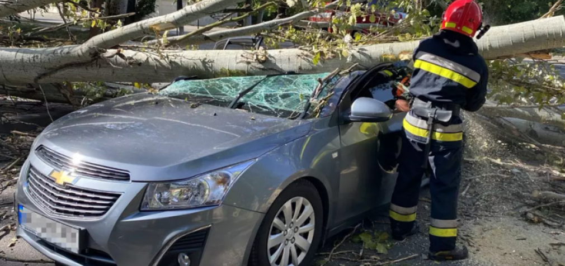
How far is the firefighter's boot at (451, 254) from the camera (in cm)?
340.0
